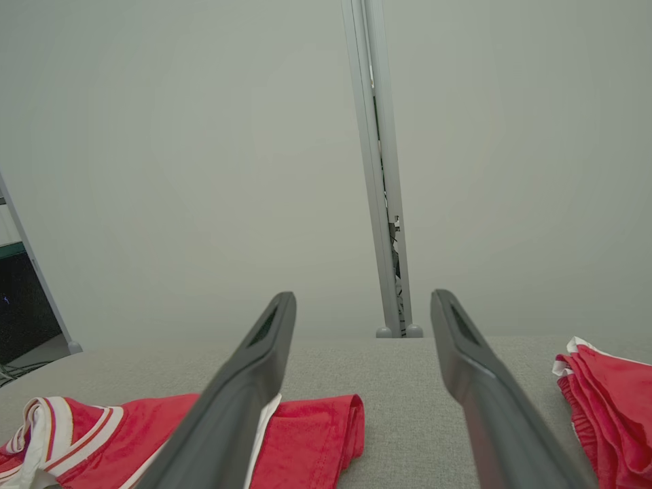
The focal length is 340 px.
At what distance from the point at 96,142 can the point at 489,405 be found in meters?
1.010

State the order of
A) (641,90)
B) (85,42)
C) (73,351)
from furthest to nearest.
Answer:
(73,351) > (85,42) > (641,90)

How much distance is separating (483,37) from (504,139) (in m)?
0.182

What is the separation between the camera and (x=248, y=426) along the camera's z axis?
0.224ft

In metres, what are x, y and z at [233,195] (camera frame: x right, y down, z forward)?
(-0.209, -0.110, 0.795)

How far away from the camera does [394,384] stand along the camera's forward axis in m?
0.357

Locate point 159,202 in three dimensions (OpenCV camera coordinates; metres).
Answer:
(-0.395, -0.099, 0.848)

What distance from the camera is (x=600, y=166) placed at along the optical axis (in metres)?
0.573

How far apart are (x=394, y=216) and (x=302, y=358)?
38.6 cm

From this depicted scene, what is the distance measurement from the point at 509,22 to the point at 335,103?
13.42 inches

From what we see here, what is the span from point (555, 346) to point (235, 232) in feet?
2.234

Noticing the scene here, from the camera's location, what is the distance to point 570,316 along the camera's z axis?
646mm

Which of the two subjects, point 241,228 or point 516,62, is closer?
point 516,62

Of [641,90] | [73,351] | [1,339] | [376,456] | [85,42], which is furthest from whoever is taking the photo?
[1,339]

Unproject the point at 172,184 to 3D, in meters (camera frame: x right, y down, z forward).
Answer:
(-0.356, -0.138, 0.827)

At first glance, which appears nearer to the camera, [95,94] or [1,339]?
[95,94]

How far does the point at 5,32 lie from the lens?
2.761 ft

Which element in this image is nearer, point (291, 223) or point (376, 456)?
point (376, 456)

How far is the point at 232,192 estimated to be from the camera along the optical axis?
2.605ft

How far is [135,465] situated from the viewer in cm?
28.9

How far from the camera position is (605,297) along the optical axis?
24.22 inches

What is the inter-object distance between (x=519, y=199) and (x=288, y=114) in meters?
0.498

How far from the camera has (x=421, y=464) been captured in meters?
0.246
